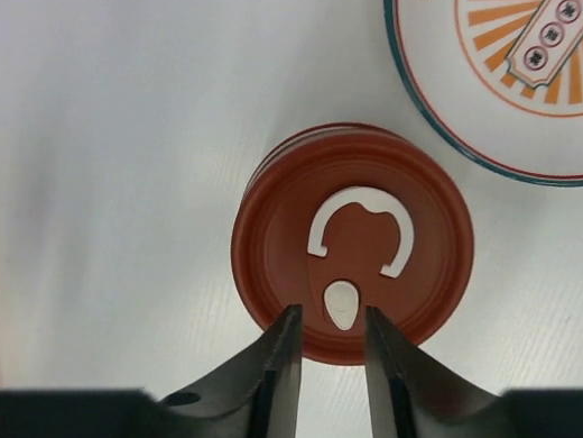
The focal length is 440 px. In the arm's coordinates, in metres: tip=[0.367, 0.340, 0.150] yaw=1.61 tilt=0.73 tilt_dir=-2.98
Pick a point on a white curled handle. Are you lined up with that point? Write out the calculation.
White curled handle: at (376, 202)
Where the gripper would land if lowered vertically: (348, 280)
Gap right in the image ≈ 0.013 m
Gap up in the image ≈ 0.037 m
Image right, in the arm's axes = (cos(yaw), sin(yaw)) = (cos(1.61), sin(1.61)) = (-0.039, 0.999)
Image up, in the arm's axes = (-sin(yaw), cos(yaw)) = (-0.999, -0.039)
Move = gap right × image right + gap up × image up = 0.013 × (-0.039, 0.999) + 0.037 × (-0.999, -0.039) = (-0.037, 0.012) m
Target = tip + move = (0.367, 0.340) + (-0.037, 0.012) = (0.330, 0.352) m
Distance to move = √((-0.037)² + 0.012²) = 0.039 m
Lined up (within 0.02 m)? 0.039 ≥ 0.02, so no
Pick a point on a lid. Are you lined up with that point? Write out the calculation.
Lid: at (351, 222)
Where the gripper would land if lowered vertically: (348, 280)
Gap right in the image ≈ 0.002 m
Gap up in the image ≈ 0.027 m
Image right, in the arm's axes = (cos(yaw), sin(yaw)) = (cos(1.61), sin(1.61)) = (-0.039, 0.999)
Image up, in the arm's axes = (-sin(yaw), cos(yaw)) = (-0.999, -0.039)
Move = gap right × image right + gap up × image up = 0.002 × (-0.039, 0.999) + 0.027 × (-0.999, -0.039) = (-0.027, 0.001) m
Target = tip + move = (0.367, 0.340) + (-0.027, 0.001) = (0.340, 0.341) m
Distance to move = √((-0.027)² + 0.001²) = 0.027 m
Lined up (within 0.02 m)? 0.027 ≥ 0.02, so no
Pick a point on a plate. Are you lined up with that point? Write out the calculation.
Plate: at (506, 65)
Where the gripper would land if lowered vertically: (348, 280)
Gap right in the image ≈ 0.083 m
Gap up in the image ≈ 0.110 m
Image right, in the arm's axes = (cos(yaw), sin(yaw)) = (cos(1.61), sin(1.61)) = (-0.039, 0.999)
Image up, in the arm's axes = (-sin(yaw), cos(yaw)) = (-0.999, -0.039)
Move = gap right × image right + gap up × image up = 0.083 × (-0.039, 0.999) + 0.110 × (-0.999, -0.039) = (-0.113, 0.079) m
Target = tip + move = (0.367, 0.340) + (-0.113, 0.079) = (0.254, 0.419) m
Distance to move = √((-0.113)² + 0.079²) = 0.138 m
Lined up (within 0.02 m)? 0.138 ≥ 0.02, so no
